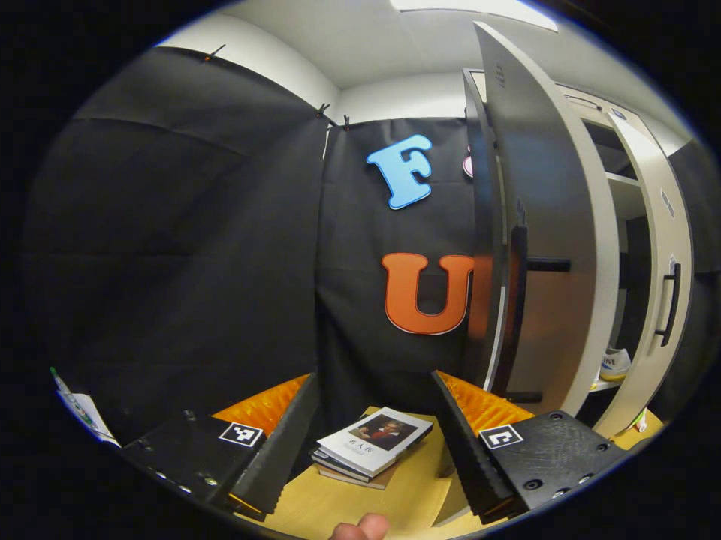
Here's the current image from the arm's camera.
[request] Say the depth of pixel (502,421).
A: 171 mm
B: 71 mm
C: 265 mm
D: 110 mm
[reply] B
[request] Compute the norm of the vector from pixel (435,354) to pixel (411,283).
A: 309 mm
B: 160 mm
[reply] A
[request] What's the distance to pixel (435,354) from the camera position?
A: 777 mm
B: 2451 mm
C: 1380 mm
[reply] A
